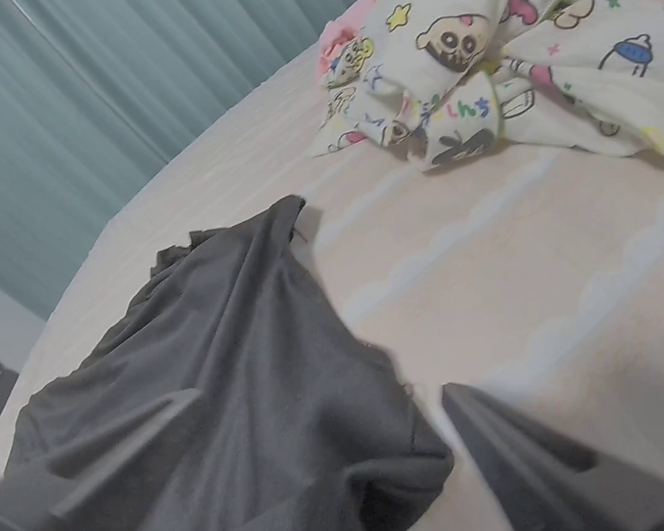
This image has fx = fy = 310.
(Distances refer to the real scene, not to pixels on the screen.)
Euclidean distance the spot at pixel (119, 162) to the spot at pixel (198, 10) = 865 mm
Euclidean distance the spot at pixel (537, 20) to the spot at pixel (601, 280) = 167 mm
Euclidean distance the spot at pixel (117, 14) to the spot at pixel (262, 71) = 744 mm
depth at the spot at pixel (601, 280) = 107 mm
the spot at pixel (117, 14) or the spot at pixel (537, 20) farther away = the spot at pixel (117, 14)
viewer distance to the spot at pixel (119, 162) = 1375 mm
